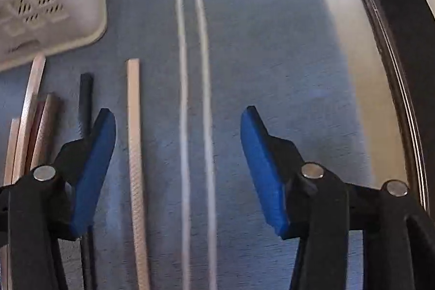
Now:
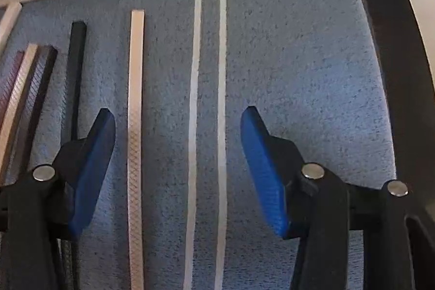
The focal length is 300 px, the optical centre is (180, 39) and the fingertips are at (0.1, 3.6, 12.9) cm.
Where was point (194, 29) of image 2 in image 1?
[181, 71]
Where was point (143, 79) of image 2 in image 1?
[140, 118]
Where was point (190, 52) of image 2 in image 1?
[179, 91]
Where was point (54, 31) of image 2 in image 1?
[66, 83]
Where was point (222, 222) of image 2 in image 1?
[212, 235]
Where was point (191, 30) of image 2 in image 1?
[178, 71]
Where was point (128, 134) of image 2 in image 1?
[130, 164]
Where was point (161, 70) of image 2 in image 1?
[155, 109]
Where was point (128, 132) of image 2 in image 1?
[129, 162]
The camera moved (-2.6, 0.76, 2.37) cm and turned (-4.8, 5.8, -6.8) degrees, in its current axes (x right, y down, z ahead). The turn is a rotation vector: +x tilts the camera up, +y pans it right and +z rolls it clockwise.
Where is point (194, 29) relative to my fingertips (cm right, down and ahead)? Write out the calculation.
Match in image 1: (181, 71)
Lens distortion: small
Corrected for the turn = (181, 71) rotated by (4.8, -5.8, 6.8) degrees = (148, 44)
Parallax in x = 148 - 194 = -46 px
Pixels from centre = 148 - 180 = -32 px
Depth = (focal length * move right - pixels from centre * move ahead) / parallax = (300 * (-2.6) - (-32) * 2.37) / (-46) = (-780 - (-75.84)) / (-46) = -704.16 / (-46) = 15.3 cm
Right of the camera = (x - centre x) * depth / focal length = (194 - 180) * 15.3 / 300 = 0.7 cm
Down from the camera = (y - centre y) * depth / focal length = (29 - 39) * 15.3 / 300 = -0.5 cm
Offset = (right, down, depth) - fingertips = (0.7, -0.5, 15.3) - (0.1, 3.6, 12.9) = (0.6, -4.1, 2.4) cm
Between the fingers? no
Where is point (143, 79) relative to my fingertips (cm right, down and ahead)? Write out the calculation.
Match in image 1: (140, 118)
Lens distortion: small
Corrected for the turn = (140, 118) rotated by (4.8, -5.8, 6.8) degrees = (102, 86)
Parallax in x = 102 - 143 = -41 px
Pixels from centre = 102 - 180 = -78 px
Depth = (focal length * move right - pixels from centre * move ahead) / parallax = (300 * (-2.6) - (-78) * 2.37) / (-41) = (-780 - (-184.86)) / (-41) = -595.14 / (-41) = 14.5 cm
Right of the camera = (x - centre x) * depth / focal length = (143 - 180) * 14.5 / 300 = -1.8 cm
Down from the camera = (y - centre y) * depth / focal length = (79 - 39) * 14.5 / 300 = 1.9 cm
Offset = (right, down, depth) - fingertips = (-1.8, 1.9, 14.5) - (0.1, 3.6, 12.9) = (-1.9, -1.7, 1.6) cm
Between the fingers? no
